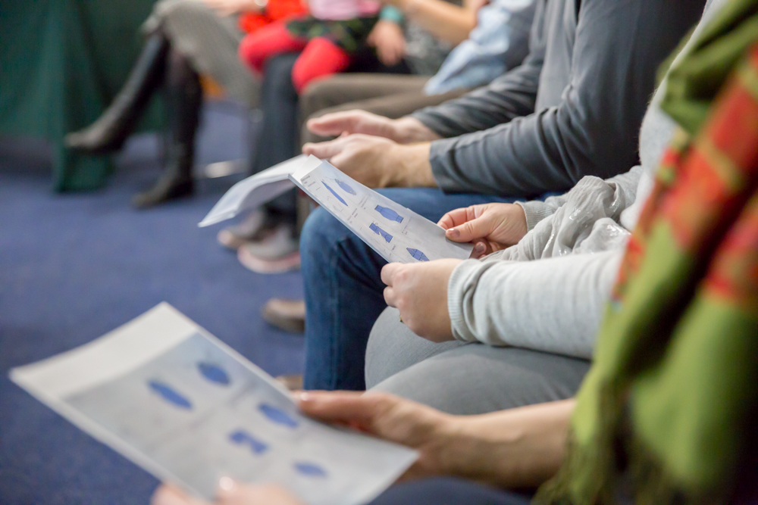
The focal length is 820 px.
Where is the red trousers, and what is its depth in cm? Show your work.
Position in the image: (285, 42)
Opposite edges: (241, 42), (347, 65)
Size in the image = sqrt((347 - 241)^2 + (65 - 42)^2) = 108 px
True size: about 31.1 cm
Depth = focal length * true size / size in the image = 820 * 31.1 / 108 = 236.1 cm
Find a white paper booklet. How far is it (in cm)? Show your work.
Position in the image: (377, 216)
Opposite edges: (295, 171), (465, 259)
Size in the image = sqrt((465 - 295)^2 + (259 - 171)^2) = 191 px
True size: about 26.7 cm
Depth = focal length * true size / size in the image = 820 * 26.7 / 191 = 114.6 cm
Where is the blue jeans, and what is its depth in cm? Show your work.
Position in the image: (352, 288)
Opposite edges: (305, 388), (406, 188)
Size in the image = sqrt((406 - 305)^2 + (388 - 188)^2) = 224 px
True size: about 36.3 cm
Depth = focal length * true size / size in the image = 820 * 36.3 / 224 = 132.9 cm
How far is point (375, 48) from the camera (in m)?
2.37
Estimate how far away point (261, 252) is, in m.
2.50
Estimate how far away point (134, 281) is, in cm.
230.8
